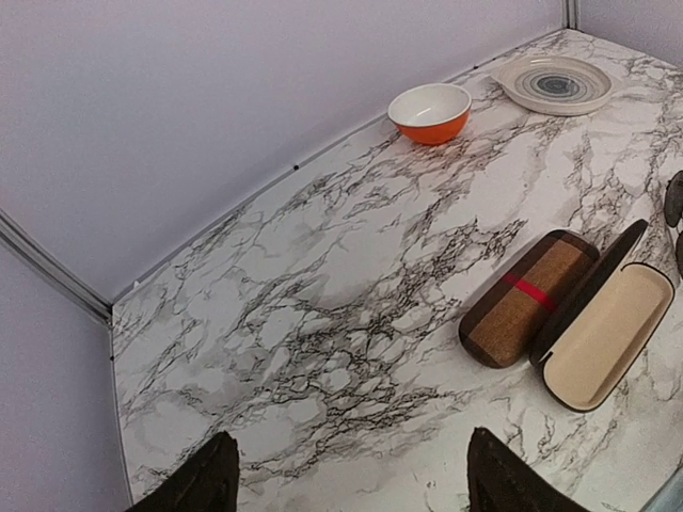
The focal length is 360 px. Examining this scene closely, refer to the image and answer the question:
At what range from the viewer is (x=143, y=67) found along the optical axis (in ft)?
1.273

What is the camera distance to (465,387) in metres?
0.281

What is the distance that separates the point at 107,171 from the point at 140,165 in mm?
53

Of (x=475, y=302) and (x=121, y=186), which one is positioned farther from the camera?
(x=121, y=186)

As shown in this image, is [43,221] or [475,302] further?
[43,221]

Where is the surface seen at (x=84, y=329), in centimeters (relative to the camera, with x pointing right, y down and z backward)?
(-44.7, 11.1, -49.5)

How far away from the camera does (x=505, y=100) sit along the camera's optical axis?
1.635 feet

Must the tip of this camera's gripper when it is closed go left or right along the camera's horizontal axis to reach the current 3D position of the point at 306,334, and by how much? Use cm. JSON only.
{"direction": "left", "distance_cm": 4.4}

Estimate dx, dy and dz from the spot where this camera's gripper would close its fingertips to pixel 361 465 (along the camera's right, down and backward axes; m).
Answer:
(0.010, 0.116, -0.177)

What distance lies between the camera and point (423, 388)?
294 millimetres

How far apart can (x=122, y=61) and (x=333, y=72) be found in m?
0.321

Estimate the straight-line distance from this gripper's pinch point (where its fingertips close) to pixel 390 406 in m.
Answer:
0.217

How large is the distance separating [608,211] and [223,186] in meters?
0.546

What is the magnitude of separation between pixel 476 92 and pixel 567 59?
0.194 metres

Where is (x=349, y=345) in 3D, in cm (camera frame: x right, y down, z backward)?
(0.1, 7.9, -34.5)

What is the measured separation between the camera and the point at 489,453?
0.248ft

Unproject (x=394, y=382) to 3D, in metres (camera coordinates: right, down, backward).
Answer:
(0.041, 0.105, -0.307)

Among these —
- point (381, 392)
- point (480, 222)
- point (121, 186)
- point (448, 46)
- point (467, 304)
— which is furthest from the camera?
point (448, 46)

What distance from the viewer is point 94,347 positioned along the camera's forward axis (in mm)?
493

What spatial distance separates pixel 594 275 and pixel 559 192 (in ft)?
0.605

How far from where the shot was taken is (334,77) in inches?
20.76

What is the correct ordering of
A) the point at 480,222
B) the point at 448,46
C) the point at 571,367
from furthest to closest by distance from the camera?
1. the point at 448,46
2. the point at 480,222
3. the point at 571,367

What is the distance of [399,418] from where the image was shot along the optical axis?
285 millimetres

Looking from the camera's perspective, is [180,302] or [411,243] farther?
[180,302]

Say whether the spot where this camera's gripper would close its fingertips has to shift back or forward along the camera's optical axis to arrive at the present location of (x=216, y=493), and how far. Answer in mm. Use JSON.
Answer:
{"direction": "back", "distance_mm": 17}

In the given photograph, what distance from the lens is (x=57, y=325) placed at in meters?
0.431

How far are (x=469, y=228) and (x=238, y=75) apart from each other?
0.383 metres
